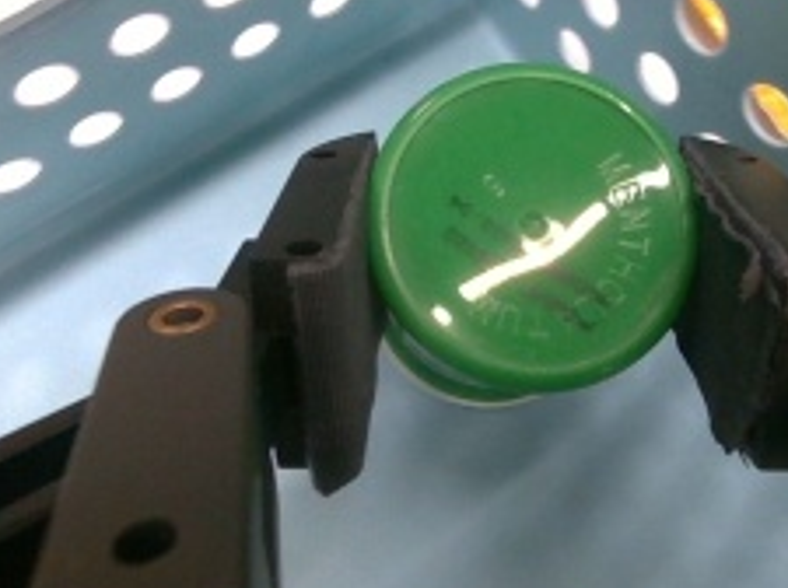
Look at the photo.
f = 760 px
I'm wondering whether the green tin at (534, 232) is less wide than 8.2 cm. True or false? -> True
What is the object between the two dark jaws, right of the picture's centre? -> A round tin with a green lid
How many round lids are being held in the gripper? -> There is one round lid in the gripper.
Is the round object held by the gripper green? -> Yes, the round object in the gripper is green.
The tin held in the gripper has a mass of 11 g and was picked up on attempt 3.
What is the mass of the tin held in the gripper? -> The tin has a mass of 11 g.
